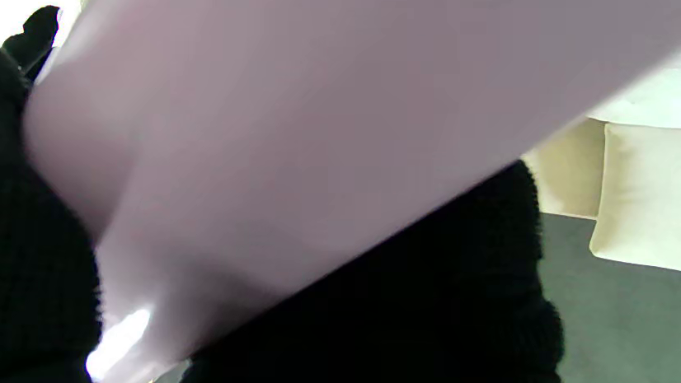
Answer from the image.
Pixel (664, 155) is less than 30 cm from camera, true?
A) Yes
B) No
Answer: B)
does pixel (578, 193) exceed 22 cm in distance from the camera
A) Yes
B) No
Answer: A)
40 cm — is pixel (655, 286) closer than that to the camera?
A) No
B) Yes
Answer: A)
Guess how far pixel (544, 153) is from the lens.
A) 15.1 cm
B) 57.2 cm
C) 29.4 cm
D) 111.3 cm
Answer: B)
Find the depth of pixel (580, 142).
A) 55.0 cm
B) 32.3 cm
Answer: A)
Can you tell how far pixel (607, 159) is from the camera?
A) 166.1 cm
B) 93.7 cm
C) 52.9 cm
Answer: C)
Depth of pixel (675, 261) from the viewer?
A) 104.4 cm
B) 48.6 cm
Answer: B)
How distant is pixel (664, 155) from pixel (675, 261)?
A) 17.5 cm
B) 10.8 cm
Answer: B)
